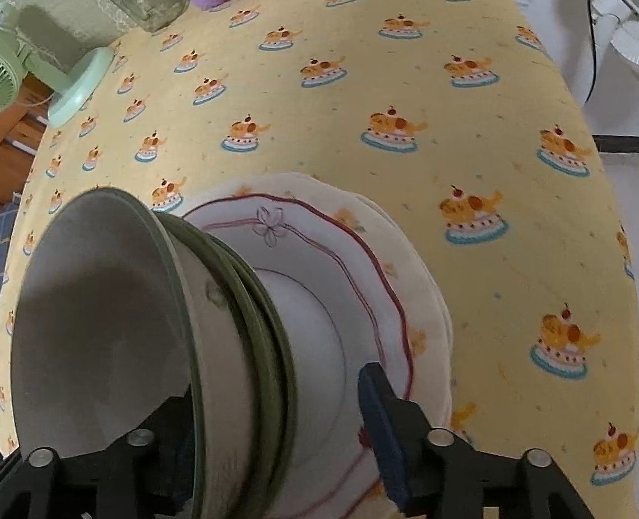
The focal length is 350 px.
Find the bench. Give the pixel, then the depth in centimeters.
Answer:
(488, 180), 18.4 centimeters

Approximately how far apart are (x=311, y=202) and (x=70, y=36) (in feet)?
2.156

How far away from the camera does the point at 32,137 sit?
61.5 cm

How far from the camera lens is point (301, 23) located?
0.279 metres

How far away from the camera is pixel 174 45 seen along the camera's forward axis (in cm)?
35.2

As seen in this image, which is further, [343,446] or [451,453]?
[343,446]

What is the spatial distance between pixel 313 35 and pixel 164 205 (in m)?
0.203

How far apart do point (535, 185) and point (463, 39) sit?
0.138 m

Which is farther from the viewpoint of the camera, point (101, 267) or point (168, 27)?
point (168, 27)

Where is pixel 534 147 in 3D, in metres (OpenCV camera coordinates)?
(0.136, -0.072, 0.179)

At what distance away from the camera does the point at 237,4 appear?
33.5cm

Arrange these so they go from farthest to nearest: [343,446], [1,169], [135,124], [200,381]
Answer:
[1,169] → [135,124] → [343,446] → [200,381]

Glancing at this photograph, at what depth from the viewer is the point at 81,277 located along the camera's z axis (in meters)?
0.111

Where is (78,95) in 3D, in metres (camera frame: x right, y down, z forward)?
(-0.376, -0.275, 0.408)

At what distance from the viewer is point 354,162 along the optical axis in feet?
0.707

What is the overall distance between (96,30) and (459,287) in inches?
27.32

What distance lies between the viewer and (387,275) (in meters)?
0.141

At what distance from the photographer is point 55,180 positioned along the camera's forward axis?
1.214 feet
